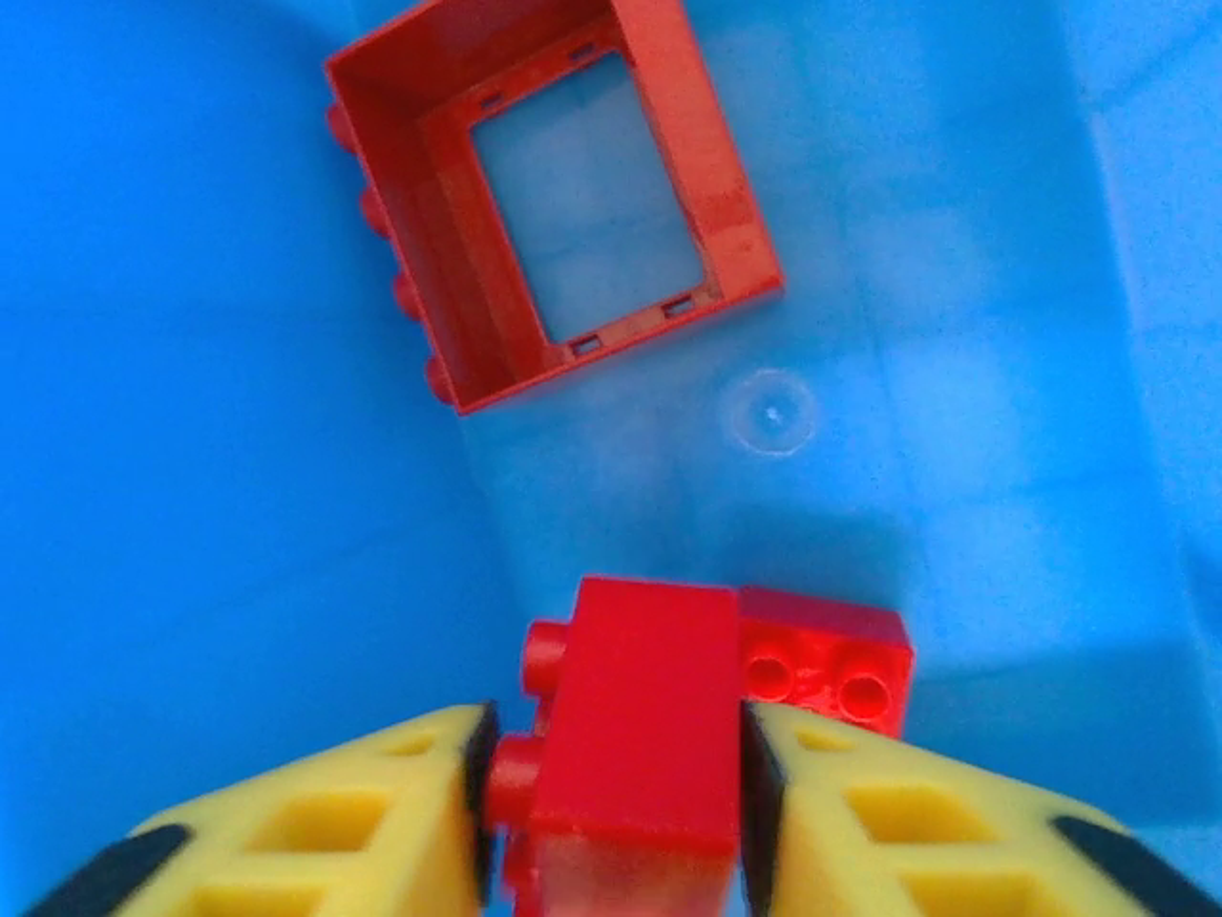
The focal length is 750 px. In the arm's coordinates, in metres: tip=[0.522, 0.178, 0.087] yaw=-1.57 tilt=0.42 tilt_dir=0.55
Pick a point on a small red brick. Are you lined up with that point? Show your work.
Small red brick: pixel (821, 660)
Going straight down, the gripper lands at: (614, 744)
Gap right in the picture ≈ 0.027 m
Gap up in the picture ≈ -0.005 m (measured parallel to the ground, though from here the point appears above the landing spot)
Picture right, in the arm's axes = (cos(yaw), sin(yaw)) = (cos(-1.57), sin(-1.57)) = (0.001, -1.000)
Picture up, in the arm's axes = (-sin(yaw), cos(yaw)) = (1.000, 0.001)
Move = gap right · picture right + gap up · picture up = 0.027 · (0.001, -1.000) + (-0.005) · (1.000, 0.001) = (-0.005, -0.027) m
Goal = tip + move = (0.522, 0.178) + (-0.005, -0.027) = (0.517, 0.151) m
Distance to move = √((-0.005)² + (-0.027)²) = 0.027 m
Lined up (within 0.02 m)? 0.027 ≥ 0.02, so no
